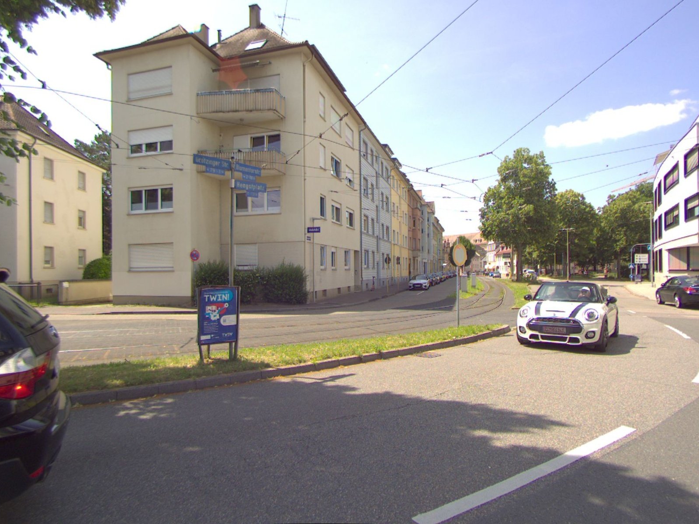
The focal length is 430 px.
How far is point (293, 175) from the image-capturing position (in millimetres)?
23336

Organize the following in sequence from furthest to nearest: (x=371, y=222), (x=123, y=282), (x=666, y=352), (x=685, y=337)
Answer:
(x=371, y=222), (x=123, y=282), (x=685, y=337), (x=666, y=352)

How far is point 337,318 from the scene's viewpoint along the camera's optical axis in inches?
600

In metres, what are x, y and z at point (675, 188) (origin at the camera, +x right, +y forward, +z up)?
(23.89, 33.12, 5.18)

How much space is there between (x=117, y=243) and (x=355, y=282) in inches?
720

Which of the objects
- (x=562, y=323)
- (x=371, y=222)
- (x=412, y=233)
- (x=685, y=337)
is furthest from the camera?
(x=412, y=233)

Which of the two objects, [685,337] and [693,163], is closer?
[685,337]

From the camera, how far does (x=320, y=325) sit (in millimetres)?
13387

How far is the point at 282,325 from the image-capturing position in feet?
44.2

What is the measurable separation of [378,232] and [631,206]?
6135 centimetres

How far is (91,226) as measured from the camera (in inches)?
1335

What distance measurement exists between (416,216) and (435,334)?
62.4 metres

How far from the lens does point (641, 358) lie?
7883 mm

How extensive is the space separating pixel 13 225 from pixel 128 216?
879 cm

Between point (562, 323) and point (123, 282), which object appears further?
point (123, 282)

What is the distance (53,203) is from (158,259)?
42.2ft

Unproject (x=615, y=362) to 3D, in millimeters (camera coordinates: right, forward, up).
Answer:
(4456, 7497, -1626)

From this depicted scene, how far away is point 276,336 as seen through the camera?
36.7ft

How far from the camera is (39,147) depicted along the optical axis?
27544 mm

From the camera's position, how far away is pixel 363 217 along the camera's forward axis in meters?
38.5

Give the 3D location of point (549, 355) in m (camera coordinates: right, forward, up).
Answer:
(3.76, 8.32, -1.69)

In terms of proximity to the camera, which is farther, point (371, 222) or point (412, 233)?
point (412, 233)

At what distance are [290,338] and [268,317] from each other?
15.3 feet
